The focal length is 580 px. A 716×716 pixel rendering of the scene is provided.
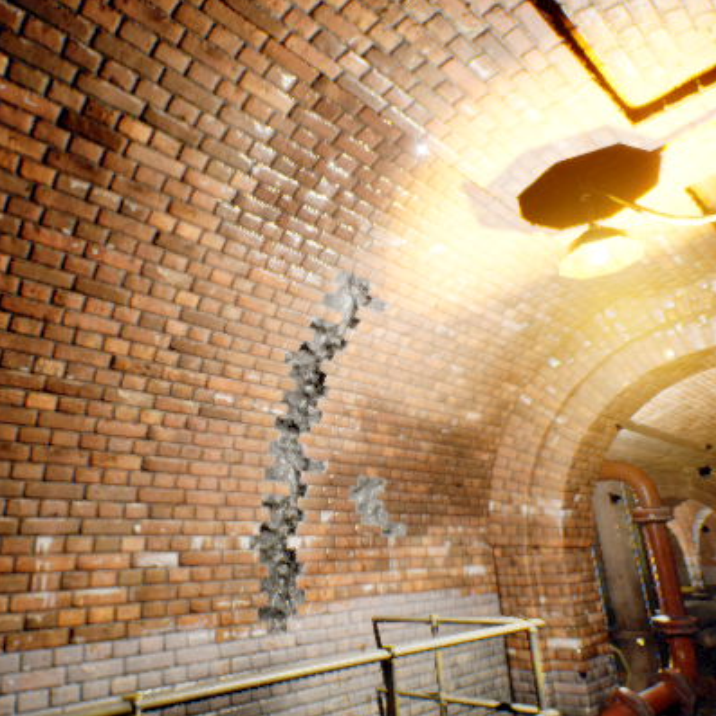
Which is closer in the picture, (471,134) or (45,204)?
(45,204)

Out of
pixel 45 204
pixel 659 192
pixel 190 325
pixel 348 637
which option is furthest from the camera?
pixel 348 637

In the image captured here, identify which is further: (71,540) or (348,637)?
(348,637)

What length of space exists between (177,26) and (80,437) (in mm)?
2086

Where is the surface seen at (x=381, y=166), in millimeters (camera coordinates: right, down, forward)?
(117, -1097, 3414)

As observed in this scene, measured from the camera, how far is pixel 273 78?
2.77m

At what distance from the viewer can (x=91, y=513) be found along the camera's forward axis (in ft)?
10.1

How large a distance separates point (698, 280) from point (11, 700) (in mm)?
5663

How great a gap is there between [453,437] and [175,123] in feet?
12.3

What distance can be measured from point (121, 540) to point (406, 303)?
8.37ft

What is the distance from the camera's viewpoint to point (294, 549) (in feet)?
13.3

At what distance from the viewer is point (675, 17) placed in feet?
8.71

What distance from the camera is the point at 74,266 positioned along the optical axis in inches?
113

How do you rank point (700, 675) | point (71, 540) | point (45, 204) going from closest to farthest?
point (45, 204), point (71, 540), point (700, 675)

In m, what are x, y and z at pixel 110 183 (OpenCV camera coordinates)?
(-1.22, -0.85, 2.79)

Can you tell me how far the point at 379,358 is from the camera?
14.9 feet

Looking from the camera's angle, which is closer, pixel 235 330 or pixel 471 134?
pixel 471 134

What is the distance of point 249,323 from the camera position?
3.67 meters

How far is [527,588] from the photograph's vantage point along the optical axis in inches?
219

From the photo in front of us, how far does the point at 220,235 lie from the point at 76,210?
0.78 metres

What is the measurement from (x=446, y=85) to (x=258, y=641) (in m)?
3.42

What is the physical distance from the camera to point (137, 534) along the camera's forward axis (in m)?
3.24

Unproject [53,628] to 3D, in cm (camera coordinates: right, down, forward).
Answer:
(-158, 140, 280)
